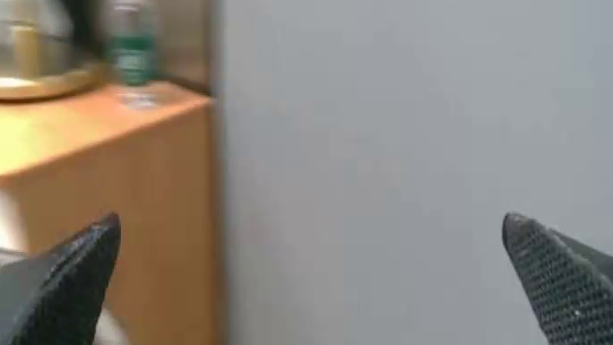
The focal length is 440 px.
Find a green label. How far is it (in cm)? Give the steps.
Pixel: (133, 51)
Edges: (114, 61), (153, 59)
Span in pixels = sqrt((153 - 114)^2 + (61 - 59)^2) = 39 px
Actual span ≈ 5.5 cm
Distance from the camera = focal length * actual span / span in pixels = 440 * 5.5 / 39 = 62.1 cm
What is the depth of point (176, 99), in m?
0.661
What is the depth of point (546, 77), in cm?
36.5
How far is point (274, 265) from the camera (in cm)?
68.3
